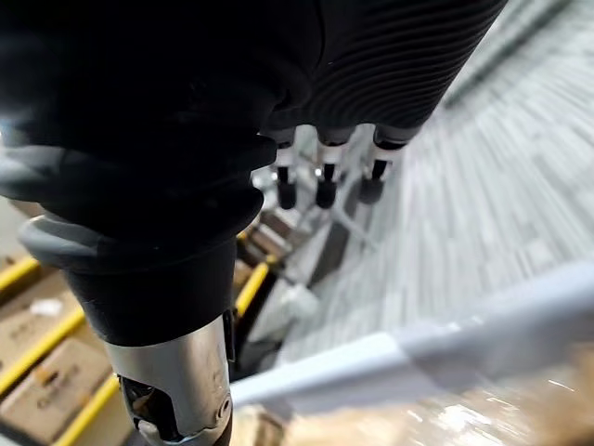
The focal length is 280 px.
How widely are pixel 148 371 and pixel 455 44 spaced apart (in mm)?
114

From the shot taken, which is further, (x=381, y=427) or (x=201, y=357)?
(x=381, y=427)

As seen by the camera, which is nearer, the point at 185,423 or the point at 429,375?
the point at 185,423

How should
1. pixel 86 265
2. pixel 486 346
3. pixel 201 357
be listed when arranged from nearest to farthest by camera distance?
1. pixel 86 265
2. pixel 201 357
3. pixel 486 346

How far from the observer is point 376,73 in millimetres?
73

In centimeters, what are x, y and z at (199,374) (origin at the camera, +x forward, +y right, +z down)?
(8.4, -2.7, 4.2)

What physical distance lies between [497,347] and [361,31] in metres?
0.13

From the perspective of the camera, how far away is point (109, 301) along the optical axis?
65 millimetres

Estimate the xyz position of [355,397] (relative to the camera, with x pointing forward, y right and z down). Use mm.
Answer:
(162, 38, 94)

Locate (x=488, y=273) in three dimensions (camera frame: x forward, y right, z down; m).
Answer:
(0.716, 0.507, 0.101)

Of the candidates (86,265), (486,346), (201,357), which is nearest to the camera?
(86,265)

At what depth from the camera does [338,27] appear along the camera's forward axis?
0.195 feet

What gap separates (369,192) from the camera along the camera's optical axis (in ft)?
0.49

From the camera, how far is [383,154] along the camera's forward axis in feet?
0.41

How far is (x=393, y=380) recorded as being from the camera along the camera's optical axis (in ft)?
0.47

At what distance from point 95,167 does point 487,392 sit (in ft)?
0.50

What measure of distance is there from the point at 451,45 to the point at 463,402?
0.429 ft

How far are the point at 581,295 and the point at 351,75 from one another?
115 mm

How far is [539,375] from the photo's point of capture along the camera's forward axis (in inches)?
4.07

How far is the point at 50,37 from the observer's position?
3.9cm

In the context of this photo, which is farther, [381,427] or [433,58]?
[381,427]

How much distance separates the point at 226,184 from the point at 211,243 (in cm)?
1.4

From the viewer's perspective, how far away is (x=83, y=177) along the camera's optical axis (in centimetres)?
4.9
